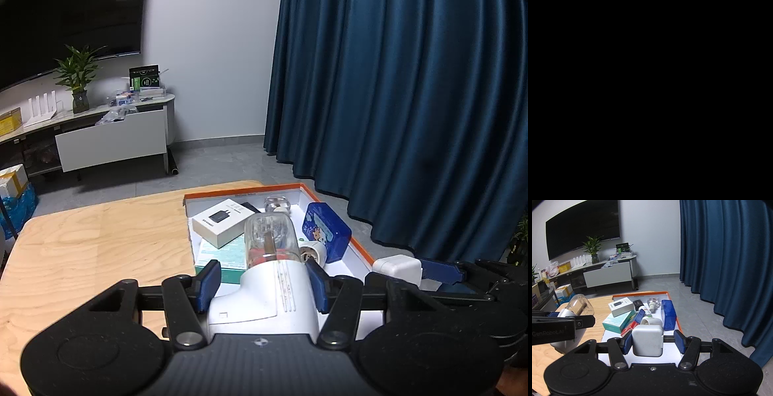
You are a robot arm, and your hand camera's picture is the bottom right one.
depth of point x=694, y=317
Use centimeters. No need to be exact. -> Roughly 96 cm from the viewpoint.
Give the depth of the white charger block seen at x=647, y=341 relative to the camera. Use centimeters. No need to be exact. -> The white charger block seen at x=647, y=341 sits about 12 cm away.
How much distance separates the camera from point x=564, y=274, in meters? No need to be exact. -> About 1.16 m.
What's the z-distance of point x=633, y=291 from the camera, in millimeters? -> Looks like 1455 mm.
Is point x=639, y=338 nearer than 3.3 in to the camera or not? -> no
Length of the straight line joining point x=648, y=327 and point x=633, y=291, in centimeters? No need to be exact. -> ~138 cm
